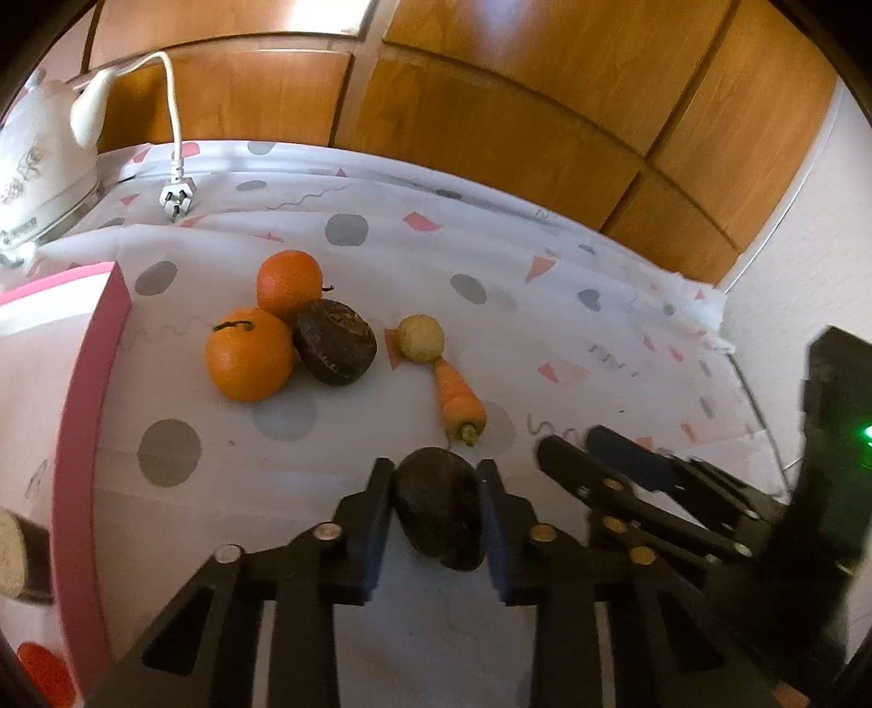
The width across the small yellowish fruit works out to 1.0 in.
